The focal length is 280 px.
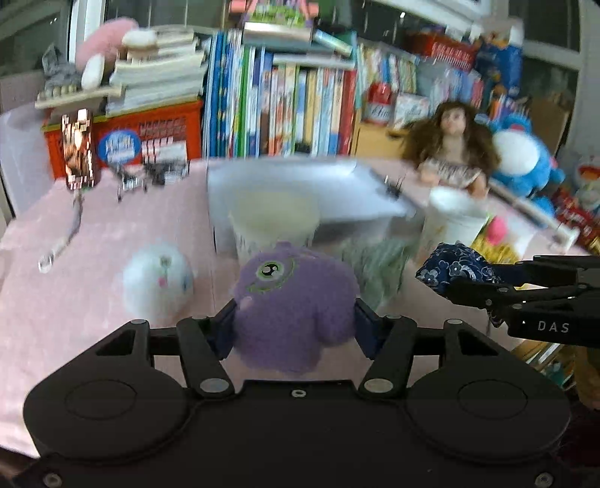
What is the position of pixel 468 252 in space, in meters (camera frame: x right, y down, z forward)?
(0.138, 0.013, 0.198)

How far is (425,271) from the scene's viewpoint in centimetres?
19.9

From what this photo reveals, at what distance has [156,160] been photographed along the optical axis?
0.528m

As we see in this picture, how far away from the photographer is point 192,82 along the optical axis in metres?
0.462

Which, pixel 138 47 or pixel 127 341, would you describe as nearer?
pixel 127 341

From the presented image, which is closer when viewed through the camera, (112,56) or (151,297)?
(151,297)

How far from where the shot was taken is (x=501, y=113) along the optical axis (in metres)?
0.676

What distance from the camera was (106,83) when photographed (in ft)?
1.273

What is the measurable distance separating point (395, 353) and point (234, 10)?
0.748 meters

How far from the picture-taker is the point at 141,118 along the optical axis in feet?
1.522

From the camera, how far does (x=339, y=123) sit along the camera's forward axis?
0.664 metres

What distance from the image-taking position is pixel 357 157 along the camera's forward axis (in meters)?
0.690

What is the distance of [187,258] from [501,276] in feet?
1.030

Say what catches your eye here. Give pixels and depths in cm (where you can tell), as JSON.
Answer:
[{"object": "white fluffy toy", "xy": [158, 280], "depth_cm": 21.1}, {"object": "pink tablecloth", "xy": [75, 300], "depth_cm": 21.7}, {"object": "purple fuzzy toy", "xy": [294, 304], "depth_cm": 12.4}, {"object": "drawn-on paper cup", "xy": [274, 222]}]

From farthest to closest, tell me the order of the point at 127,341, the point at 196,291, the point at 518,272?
the point at 196,291
the point at 518,272
the point at 127,341

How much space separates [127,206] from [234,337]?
37.5 centimetres

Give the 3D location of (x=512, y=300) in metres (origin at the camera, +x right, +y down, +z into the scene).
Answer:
(0.129, 0.039, 0.130)

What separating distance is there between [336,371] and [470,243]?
20.7cm
